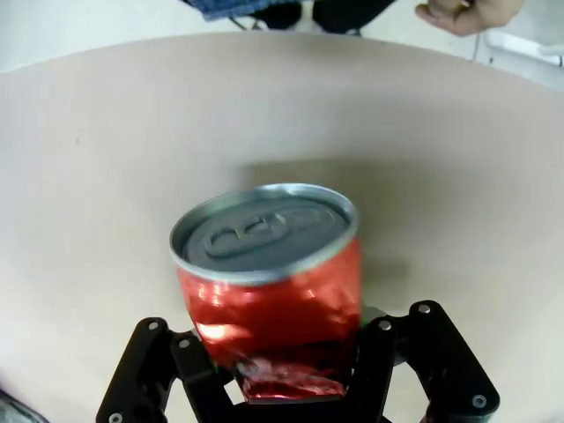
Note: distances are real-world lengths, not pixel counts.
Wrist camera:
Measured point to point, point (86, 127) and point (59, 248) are seven centimetres apart.
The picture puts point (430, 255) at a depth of thirteen centimetres.
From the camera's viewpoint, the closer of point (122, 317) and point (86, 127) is point (86, 127).
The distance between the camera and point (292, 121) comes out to eleven centimetres.
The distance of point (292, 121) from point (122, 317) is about thirteen centimetres.
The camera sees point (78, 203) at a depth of thirteen centimetres.
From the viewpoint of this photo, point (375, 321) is eleven centimetres away.
